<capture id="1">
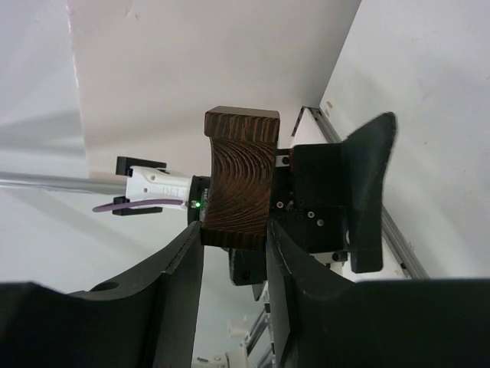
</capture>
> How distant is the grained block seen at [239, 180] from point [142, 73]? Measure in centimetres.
Close to 61.7cm.
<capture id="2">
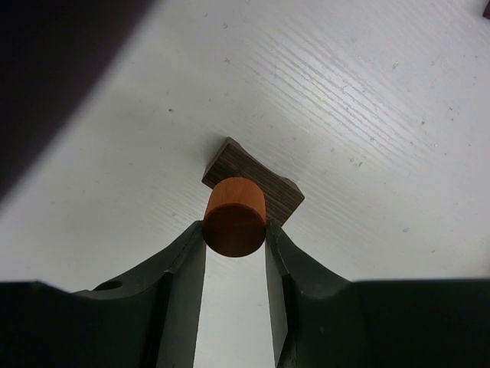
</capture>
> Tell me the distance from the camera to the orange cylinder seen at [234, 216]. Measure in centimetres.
Its depth is about 13.3cm.
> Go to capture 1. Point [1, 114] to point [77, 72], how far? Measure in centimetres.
Roughly 27.9cm.
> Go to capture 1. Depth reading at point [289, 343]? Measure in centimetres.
About 6.9cm from the camera.
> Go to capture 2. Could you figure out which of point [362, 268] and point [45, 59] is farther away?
It's point [362, 268].
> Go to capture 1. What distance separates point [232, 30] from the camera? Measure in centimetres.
I'd say 63.7cm.
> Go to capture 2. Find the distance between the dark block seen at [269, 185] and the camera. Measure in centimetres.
Roughly 18.5cm.
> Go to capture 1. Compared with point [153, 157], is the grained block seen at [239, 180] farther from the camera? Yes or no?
No
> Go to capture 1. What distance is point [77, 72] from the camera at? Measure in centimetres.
About 63.5cm from the camera.
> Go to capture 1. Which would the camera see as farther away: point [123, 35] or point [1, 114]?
The farther one is point [1, 114].
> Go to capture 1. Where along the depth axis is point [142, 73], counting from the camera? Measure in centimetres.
65.9cm, roughly.
